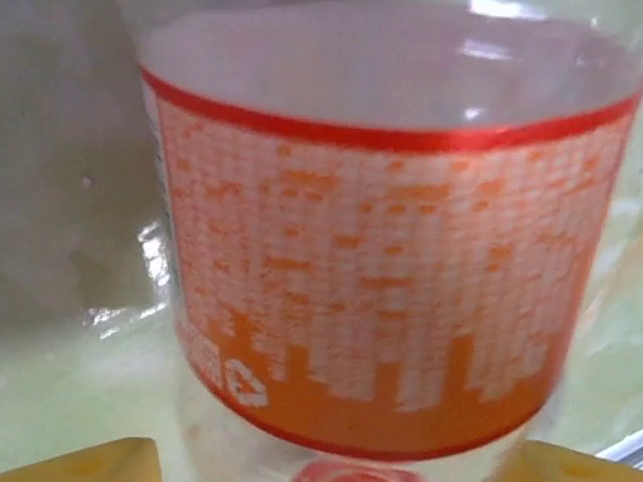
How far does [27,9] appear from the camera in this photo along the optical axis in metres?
0.087

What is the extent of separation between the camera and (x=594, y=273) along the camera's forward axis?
14.3 cm

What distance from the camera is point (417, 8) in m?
0.102

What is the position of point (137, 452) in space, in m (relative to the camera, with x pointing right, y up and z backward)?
(-0.027, -0.031, -0.084)

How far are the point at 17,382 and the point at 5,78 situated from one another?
59 mm

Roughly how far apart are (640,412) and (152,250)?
15.3 cm

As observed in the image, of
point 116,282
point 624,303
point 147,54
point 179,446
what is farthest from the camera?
point 624,303

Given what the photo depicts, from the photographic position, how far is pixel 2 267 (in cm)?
10.3

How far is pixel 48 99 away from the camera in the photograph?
0.306 ft

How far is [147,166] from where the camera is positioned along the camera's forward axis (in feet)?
0.335

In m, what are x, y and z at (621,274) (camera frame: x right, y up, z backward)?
(0.075, -0.008, -0.147)

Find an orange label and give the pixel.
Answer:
(390, 292)

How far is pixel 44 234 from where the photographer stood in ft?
0.336

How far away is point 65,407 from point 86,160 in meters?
0.053

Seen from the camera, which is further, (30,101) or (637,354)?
(637,354)

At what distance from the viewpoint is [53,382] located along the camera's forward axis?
116mm

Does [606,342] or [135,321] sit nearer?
[135,321]

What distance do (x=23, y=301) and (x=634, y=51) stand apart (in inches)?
5.04
